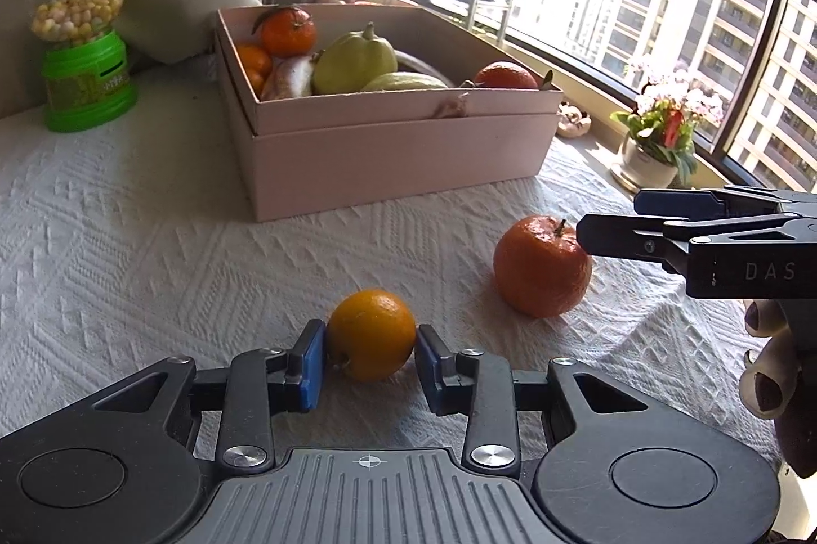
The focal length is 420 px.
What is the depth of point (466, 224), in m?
0.23
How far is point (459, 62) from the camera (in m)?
0.34
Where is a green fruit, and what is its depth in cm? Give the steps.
Position in the image: (355, 57)
Endpoints: (312, 84), (389, 42)
Size in the image = sqrt((389 - 312)**2 + (84 - 42)**2) = 88 px
Real size ~ 5.8 cm
Distance from the camera = focal length * real size / size in the image = 420 * 5.8 / 88 = 27.7 cm
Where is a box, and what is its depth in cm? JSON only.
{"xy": [330, 151], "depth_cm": 20.1}
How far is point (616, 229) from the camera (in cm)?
15.1
